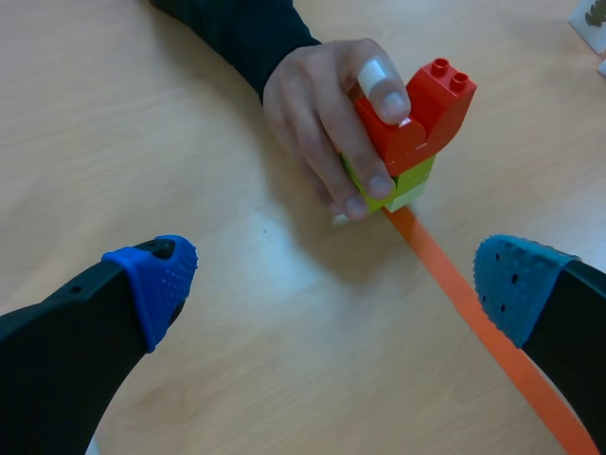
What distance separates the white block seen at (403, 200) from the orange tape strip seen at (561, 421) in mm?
171
